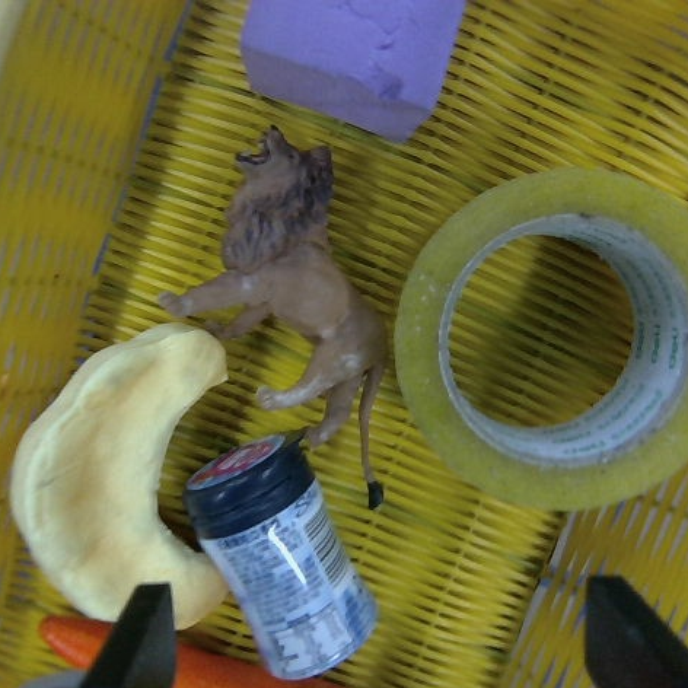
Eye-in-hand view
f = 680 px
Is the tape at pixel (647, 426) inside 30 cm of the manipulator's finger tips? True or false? true
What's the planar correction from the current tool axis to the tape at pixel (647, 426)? 9.5 cm right, 2.6 cm up
